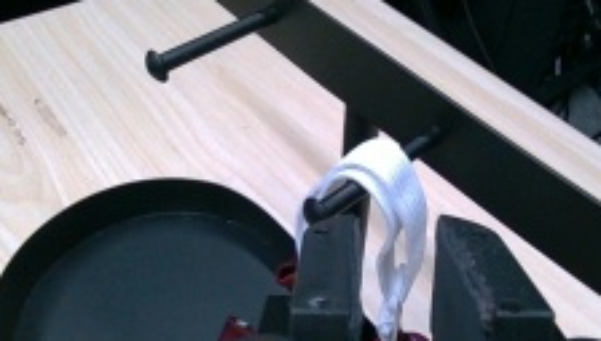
Operator: Measured from the camera, is point (221, 76) farther than point (588, 261)?
Robot: Yes
Operator: What's the length of the vector from the black rack at (521, 167) to point (162, 149)?
Robot: 31.5 centimetres
Operator: If I drew a straight line from point (111, 76) to point (588, 261), how long would it be?
Robot: 41.4 centimetres
Operator: I want to know how far point (441, 52) is from the camera.
Robot: 49.5 centimetres
Operator: How far off is the black rack at (521, 167) from whoever took this picture?
Robot: 13.1 centimetres
Operator: Give me the range from the camera to point (111, 76).
Robot: 47.1 centimetres
